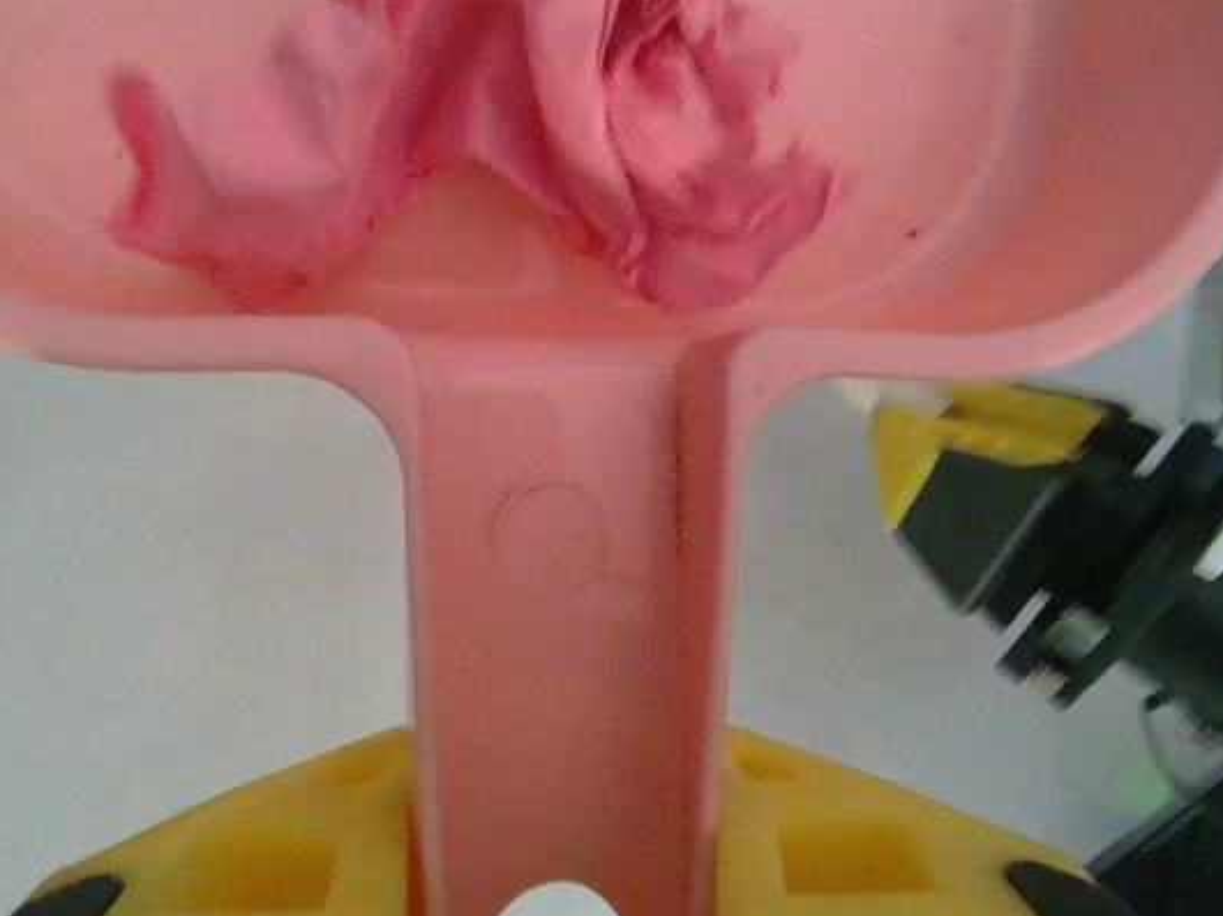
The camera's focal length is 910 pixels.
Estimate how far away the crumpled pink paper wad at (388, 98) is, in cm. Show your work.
True size ≈ 7.4 cm
Opposite edges: (111, 98), (774, 98)
Apparent size = 774 − 111 = 663 px
Distance from the camera = focal length × true size / apparent size = 910 × 7.4 / 663 = 10.2 cm
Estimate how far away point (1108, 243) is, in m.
0.091
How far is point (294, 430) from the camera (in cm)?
36.7
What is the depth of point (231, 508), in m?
0.354
